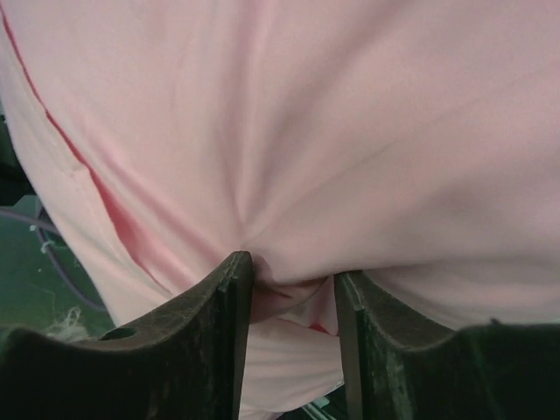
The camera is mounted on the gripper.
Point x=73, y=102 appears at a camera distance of 19.7 cm.
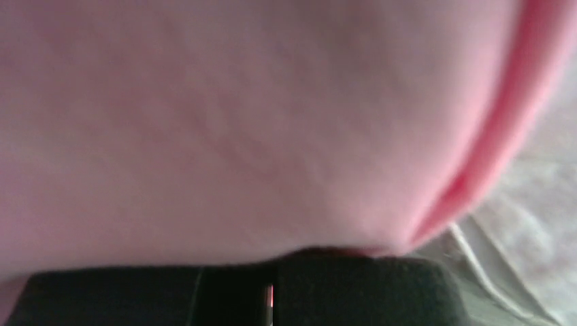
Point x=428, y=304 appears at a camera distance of 3.1 cm.
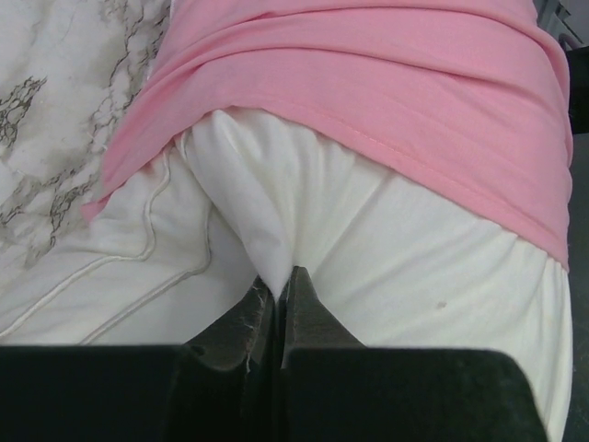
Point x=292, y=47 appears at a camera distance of 17.5 cm.
